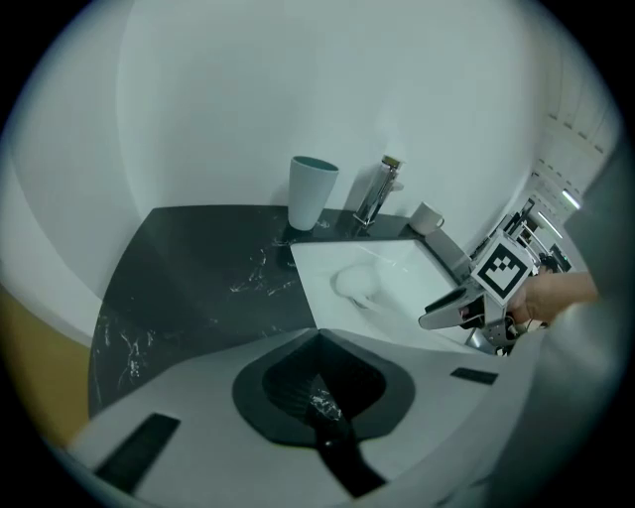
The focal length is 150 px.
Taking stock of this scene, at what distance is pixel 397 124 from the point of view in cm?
25.7

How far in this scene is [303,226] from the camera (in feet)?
0.95

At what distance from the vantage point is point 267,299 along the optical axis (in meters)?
0.19

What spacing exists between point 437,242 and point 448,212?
32.4 centimetres

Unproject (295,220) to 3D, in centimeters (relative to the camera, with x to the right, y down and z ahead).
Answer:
(-4.5, -6.4, 27.6)

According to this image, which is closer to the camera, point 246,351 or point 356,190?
point 246,351

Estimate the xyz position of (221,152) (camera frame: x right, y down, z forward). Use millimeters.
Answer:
(-172, -182, 207)

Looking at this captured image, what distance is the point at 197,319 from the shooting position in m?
0.14

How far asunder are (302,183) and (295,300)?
6.75 inches

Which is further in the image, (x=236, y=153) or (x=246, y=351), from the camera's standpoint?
(x=236, y=153)

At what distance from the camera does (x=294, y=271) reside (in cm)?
23.2

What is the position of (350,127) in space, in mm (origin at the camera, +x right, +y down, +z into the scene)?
(64, -258, 246)

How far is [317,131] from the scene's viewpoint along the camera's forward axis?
0.780ft

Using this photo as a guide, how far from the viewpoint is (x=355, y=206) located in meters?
0.42

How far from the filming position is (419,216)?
0.45 meters

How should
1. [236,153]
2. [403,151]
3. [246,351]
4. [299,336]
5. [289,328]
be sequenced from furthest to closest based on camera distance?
[403,151], [236,153], [289,328], [299,336], [246,351]

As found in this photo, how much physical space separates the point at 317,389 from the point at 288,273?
0.16 m

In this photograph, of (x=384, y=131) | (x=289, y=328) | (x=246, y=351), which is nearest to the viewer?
(x=246, y=351)

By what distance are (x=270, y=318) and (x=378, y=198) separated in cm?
34.6

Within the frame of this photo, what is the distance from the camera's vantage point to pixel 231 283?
0.610 feet

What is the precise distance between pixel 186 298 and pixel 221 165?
233 mm

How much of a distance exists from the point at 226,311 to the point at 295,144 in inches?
11.79

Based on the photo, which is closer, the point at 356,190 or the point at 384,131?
the point at 384,131
